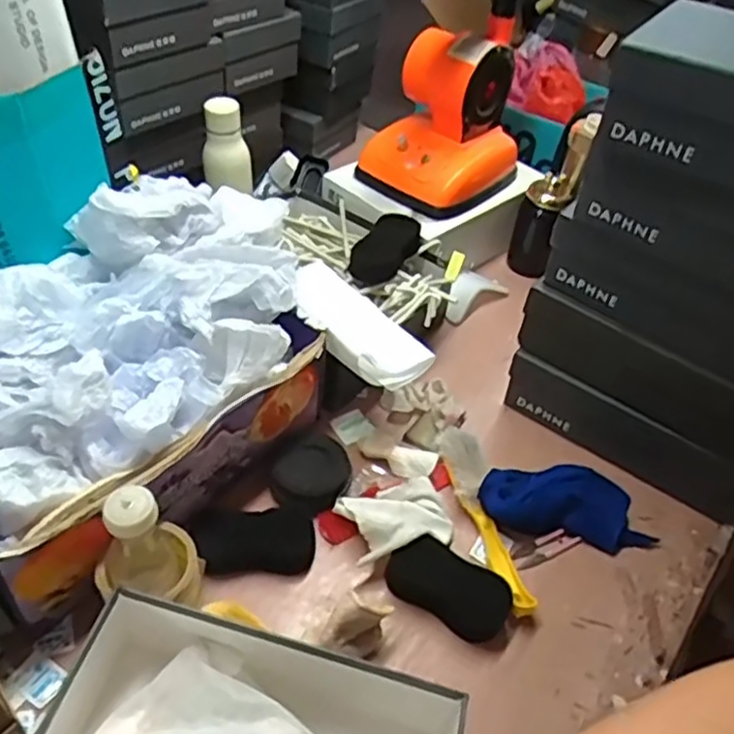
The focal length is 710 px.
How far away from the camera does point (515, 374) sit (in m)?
0.885

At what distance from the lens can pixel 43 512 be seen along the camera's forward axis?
0.595 meters

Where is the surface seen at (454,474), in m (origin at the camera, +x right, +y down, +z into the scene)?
(0.100, 0.124, 0.812)

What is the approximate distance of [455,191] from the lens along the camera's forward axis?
3.374 feet

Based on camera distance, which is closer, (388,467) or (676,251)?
(676,251)

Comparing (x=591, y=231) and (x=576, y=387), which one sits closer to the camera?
(x=591, y=231)

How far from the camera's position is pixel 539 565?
75.8cm

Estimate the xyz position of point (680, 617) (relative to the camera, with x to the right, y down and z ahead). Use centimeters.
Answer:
(32.1, 25.7, 72.7)

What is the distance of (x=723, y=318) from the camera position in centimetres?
67.6

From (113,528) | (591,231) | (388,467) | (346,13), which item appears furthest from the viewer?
(346,13)

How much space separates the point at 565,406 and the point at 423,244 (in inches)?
11.71

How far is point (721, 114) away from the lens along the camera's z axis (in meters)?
0.575

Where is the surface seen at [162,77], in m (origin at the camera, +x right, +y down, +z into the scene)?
(-0.272, -0.384, 0.941)

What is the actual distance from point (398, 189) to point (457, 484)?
0.452 m

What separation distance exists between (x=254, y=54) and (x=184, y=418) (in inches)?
24.08

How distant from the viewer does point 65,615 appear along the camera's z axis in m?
0.661

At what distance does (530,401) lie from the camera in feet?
2.937

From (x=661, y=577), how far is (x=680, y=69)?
19.84 inches

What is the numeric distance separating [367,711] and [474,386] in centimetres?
47.2

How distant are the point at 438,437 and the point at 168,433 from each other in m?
0.336

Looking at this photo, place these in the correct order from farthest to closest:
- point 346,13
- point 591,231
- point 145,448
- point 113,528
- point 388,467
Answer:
point 346,13, point 388,467, point 591,231, point 145,448, point 113,528

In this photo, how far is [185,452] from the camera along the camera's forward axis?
66.2 cm

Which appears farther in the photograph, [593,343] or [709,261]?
[593,343]
